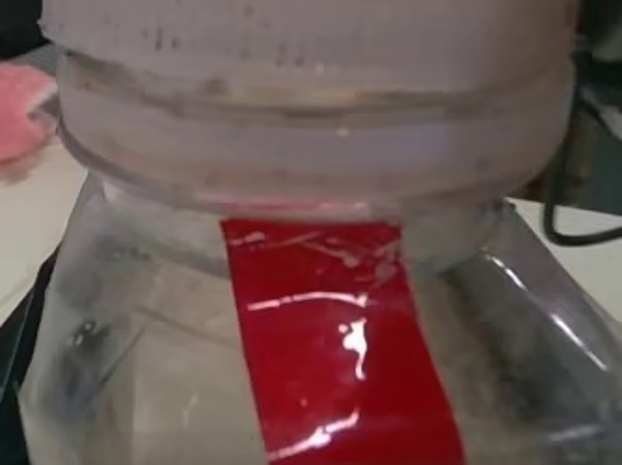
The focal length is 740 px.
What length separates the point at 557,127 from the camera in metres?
0.07

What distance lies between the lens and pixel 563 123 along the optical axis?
2.76 inches

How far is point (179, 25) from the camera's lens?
0.06m

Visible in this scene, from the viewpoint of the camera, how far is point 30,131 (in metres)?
0.57

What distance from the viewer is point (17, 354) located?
67 millimetres

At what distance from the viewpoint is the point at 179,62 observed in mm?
56
